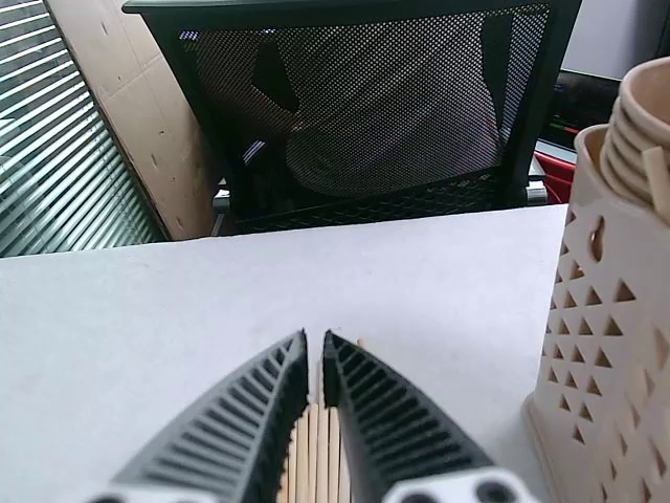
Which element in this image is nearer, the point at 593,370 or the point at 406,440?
the point at 406,440

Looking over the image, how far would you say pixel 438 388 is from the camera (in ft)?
0.921

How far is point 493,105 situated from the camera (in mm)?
555

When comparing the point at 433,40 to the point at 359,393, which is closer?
the point at 359,393

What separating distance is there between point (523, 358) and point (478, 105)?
1.160ft

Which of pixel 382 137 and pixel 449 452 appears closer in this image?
pixel 449 452

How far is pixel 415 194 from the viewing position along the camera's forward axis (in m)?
0.647

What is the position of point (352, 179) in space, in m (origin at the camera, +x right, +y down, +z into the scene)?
(0.034, -0.090, 0.628)

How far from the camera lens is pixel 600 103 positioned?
1003mm

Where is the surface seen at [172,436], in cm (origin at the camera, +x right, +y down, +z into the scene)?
(-2.8, 3.4, 8.8)

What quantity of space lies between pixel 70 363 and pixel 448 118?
1.510ft

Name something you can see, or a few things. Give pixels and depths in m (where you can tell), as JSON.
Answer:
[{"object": "sticks", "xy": [319, 452], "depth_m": 0.225}, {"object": "cups", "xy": [644, 126], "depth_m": 0.136}, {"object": "basket", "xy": [607, 367], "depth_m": 0.171}, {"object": "black mesh chair", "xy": [366, 116]}]

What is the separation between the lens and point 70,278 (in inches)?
15.66

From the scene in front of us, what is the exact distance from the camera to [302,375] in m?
0.118

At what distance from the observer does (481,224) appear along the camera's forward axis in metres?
0.396

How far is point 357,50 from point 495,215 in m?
0.232

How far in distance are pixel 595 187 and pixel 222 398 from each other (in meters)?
0.133

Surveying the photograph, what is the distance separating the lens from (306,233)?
0.415m
